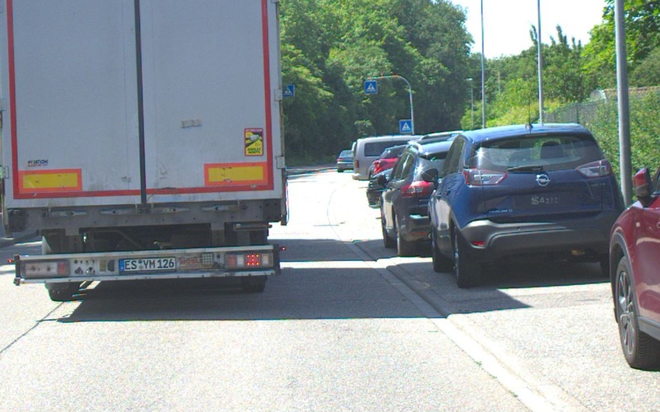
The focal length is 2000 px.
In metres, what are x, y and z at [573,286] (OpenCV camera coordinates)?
(2.31, 0.76, 19.19)

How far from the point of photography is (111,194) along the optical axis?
17.4 m

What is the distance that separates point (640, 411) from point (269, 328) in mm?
5860

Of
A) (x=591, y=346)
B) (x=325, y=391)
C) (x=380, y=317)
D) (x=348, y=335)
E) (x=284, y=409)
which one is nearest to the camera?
(x=284, y=409)

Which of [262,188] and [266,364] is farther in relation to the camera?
[262,188]

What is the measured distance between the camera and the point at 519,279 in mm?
20479

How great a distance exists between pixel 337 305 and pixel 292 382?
5.81 metres

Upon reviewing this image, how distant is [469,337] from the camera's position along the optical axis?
1565cm

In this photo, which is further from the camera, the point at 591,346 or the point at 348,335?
the point at 348,335

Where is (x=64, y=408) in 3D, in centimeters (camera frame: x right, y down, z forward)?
(-154, 117, 1157)

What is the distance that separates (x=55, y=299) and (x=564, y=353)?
766cm

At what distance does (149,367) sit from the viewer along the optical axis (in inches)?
539

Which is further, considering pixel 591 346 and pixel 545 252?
pixel 545 252

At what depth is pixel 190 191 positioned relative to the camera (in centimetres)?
1738

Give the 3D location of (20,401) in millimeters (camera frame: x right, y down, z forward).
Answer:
(-1868, 1174, 12031)

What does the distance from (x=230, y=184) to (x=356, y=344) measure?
9.47 ft

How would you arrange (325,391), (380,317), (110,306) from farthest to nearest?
(110,306)
(380,317)
(325,391)

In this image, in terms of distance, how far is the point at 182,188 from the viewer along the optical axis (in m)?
17.5

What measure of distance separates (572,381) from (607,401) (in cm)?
88

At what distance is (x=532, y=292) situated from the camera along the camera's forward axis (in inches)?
746

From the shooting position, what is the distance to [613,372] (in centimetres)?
1276

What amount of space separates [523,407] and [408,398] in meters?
0.75

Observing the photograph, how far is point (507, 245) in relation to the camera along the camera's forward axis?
19685 mm
